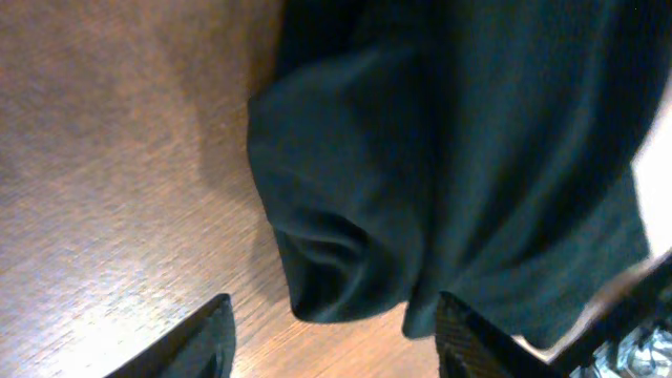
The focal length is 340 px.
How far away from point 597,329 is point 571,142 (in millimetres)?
323

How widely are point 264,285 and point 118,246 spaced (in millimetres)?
68

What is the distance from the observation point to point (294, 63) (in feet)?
0.437

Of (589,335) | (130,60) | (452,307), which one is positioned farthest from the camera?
(589,335)

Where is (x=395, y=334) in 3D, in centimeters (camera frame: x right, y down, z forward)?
(4.1, 10.1, 23.7)

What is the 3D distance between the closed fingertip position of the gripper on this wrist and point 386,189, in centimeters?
7.6

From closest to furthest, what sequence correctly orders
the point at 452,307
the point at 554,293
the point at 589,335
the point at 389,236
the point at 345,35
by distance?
the point at 452,307
the point at 345,35
the point at 389,236
the point at 554,293
the point at 589,335

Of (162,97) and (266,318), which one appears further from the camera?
(266,318)

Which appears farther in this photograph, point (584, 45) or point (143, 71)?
point (584, 45)

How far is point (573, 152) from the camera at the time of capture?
203mm

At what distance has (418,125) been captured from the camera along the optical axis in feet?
0.518

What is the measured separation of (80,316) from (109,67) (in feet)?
0.331

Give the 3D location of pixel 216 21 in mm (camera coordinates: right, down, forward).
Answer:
(-42, -59, 119)

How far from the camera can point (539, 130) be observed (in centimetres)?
18.5

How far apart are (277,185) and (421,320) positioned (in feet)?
0.398

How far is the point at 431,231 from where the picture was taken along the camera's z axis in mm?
176

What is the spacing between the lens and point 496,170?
0.596 feet

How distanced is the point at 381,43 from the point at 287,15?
39 mm

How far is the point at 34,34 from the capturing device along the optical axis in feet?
0.330

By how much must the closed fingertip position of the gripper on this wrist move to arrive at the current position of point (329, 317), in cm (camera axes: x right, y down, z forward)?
(-0.3, 3.3, 8.2)

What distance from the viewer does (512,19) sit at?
0.511 feet

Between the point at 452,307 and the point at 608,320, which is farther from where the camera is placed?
the point at 608,320

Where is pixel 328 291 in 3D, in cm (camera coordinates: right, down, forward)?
(-0.4, 5.0, 16.9)

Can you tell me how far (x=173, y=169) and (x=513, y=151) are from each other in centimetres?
16.8

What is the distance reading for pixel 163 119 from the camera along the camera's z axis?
0.124 m

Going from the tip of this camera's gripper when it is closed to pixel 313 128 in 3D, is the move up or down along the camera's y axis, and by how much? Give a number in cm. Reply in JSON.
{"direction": "up", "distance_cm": 5.9}

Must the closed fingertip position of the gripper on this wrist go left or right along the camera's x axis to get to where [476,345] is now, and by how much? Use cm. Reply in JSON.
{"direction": "right", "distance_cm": 2.8}
